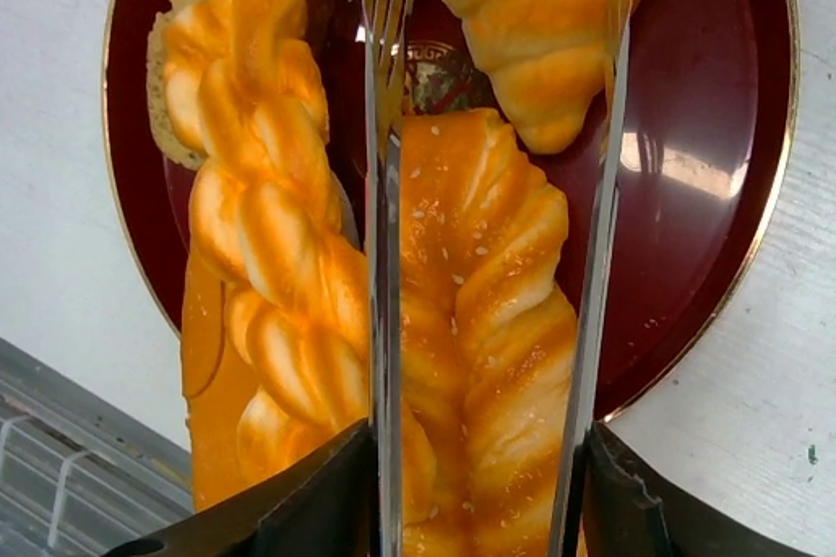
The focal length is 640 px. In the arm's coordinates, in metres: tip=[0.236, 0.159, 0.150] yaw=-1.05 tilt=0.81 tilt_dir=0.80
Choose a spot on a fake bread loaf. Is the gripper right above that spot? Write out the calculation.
Fake bread loaf: pixel (482, 372)
Spot straight below the gripper: (554, 384)
Gap right in the picture ≈ -0.027 m
Gap up in the picture ≈ 0.004 m
Picture right, in the arm's axes = (cos(yaw), sin(yaw)) = (cos(-1.05), sin(-1.05)) = (0.498, -0.867)
Picture up, in the arm's axes = (-sin(yaw), cos(yaw)) = (0.867, 0.498)
Move = gap right × picture right + gap up × picture up = -0.027 × (0.498, -0.867) + 0.004 × (0.867, 0.498) = (-0.010, 0.025) m
New position = tip + move = (0.236, 0.159) + (-0.010, 0.025) = (0.226, 0.184) m
Length of the move = √((-0.010)² + 0.025²) = 0.027 m
Lined up (within 0.02 m)? 0.027 ≥ 0.02, so no
